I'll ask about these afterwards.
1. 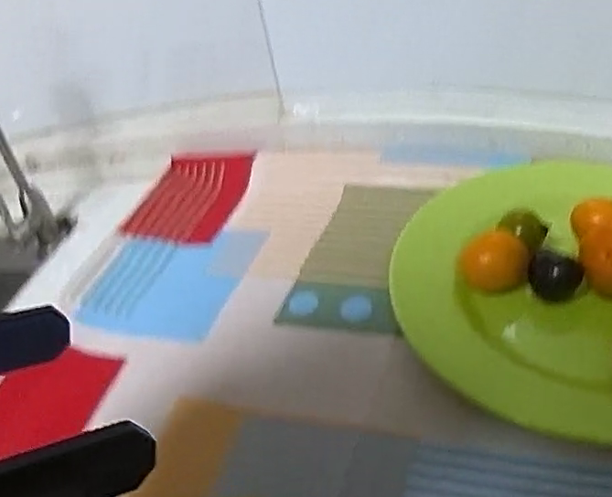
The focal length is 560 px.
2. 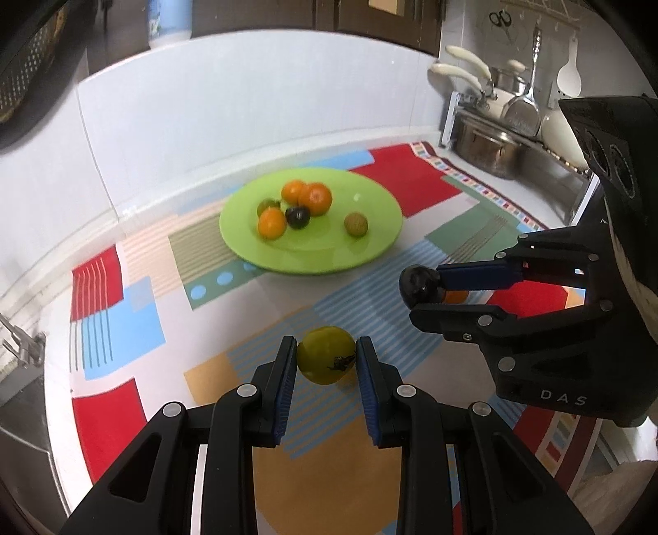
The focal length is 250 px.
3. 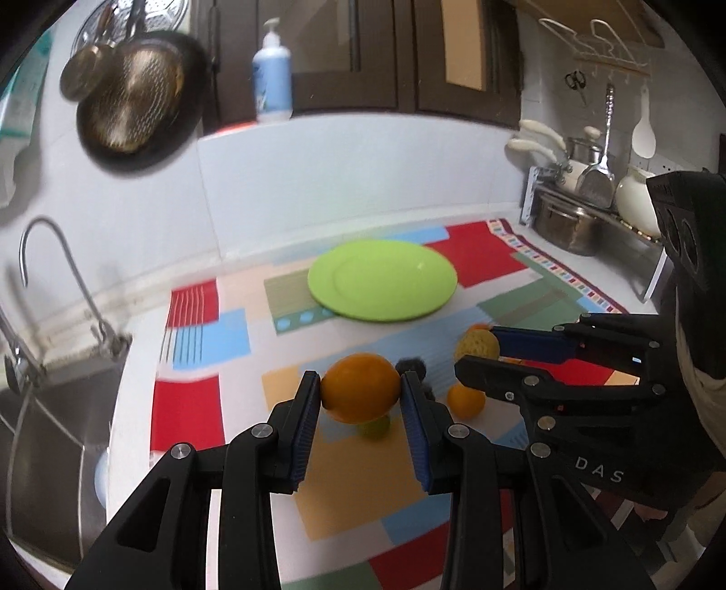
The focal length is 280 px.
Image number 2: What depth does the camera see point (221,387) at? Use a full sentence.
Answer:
From where the picture was taken, point (221,387) is about 16.8 cm away.
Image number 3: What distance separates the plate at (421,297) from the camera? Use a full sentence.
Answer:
Along the camera's viewing axis, the plate at (421,297) is 37.0 cm out.
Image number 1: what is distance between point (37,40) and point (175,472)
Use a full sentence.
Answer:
Point (175,472) lies at a distance from point (37,40) of about 43.0 cm.
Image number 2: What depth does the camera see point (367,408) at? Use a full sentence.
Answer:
Seen from the camera, point (367,408) lies at a depth of 8.4 cm.
